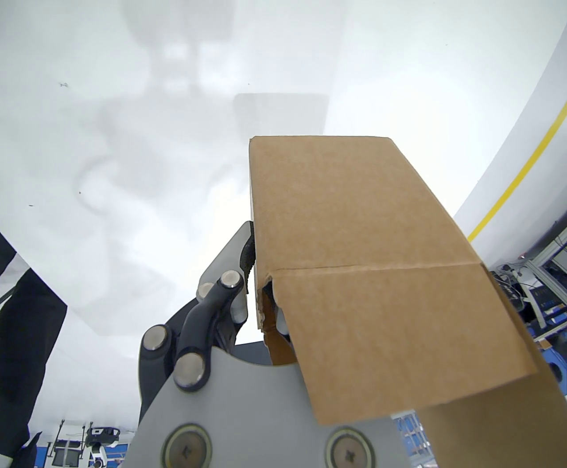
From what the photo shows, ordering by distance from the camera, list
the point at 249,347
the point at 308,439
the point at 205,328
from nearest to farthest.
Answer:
1. the point at 308,439
2. the point at 205,328
3. the point at 249,347

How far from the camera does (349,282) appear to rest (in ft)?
0.21

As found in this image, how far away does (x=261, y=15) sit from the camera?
14.3 centimetres

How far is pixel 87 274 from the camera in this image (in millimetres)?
270

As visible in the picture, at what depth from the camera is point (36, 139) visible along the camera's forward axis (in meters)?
0.16

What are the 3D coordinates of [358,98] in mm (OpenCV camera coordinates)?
(80, -119, 191)

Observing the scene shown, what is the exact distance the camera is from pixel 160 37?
5.56 inches

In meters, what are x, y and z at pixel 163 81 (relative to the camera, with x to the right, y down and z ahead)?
(-0.083, -0.112, 0.158)

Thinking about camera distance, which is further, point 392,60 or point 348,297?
point 392,60

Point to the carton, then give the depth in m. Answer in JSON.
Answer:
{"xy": [355, 249], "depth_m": 0.070}

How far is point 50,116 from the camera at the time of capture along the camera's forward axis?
0.512ft

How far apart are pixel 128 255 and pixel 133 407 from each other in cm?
444.9

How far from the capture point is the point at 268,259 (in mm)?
68

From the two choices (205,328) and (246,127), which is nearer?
(205,328)

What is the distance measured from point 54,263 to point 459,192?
0.55m

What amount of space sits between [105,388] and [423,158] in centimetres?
377.6

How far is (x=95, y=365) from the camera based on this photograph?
2.00 m

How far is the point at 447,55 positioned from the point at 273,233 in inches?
9.76
